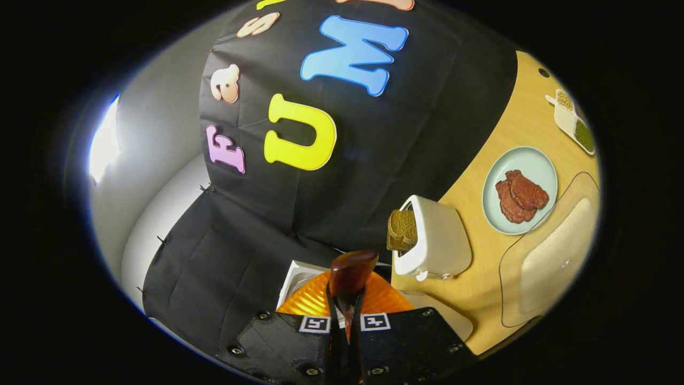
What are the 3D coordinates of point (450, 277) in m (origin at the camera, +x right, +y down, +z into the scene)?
(0.251, 0.218, 0.304)

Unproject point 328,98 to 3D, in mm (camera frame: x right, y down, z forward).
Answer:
(-47, -364, 488)

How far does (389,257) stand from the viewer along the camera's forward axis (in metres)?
0.82

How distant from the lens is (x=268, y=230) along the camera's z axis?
2.841ft

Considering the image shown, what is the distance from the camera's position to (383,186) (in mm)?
640

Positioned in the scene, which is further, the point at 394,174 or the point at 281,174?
the point at 281,174

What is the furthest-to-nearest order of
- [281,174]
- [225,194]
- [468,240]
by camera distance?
[225,194]
[281,174]
[468,240]

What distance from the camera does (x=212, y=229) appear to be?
878 mm

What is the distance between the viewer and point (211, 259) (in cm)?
74.2

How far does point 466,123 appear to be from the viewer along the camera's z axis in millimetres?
407

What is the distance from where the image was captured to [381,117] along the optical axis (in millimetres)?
492

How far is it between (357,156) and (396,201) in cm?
25.4

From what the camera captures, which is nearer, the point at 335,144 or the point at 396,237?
the point at 396,237

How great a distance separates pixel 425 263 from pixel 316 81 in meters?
0.65

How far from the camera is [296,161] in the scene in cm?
66.6

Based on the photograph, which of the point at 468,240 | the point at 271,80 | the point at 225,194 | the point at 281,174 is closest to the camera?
the point at 468,240

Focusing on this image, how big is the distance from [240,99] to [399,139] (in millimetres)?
690

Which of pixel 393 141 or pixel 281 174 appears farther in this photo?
pixel 281 174

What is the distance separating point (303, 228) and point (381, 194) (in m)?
0.45

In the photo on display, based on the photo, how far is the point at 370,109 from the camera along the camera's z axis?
1.585 ft

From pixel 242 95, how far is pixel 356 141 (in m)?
0.55

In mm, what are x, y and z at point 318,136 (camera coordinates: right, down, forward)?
(-89, -241, 579)

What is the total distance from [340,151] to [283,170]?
0.897 ft
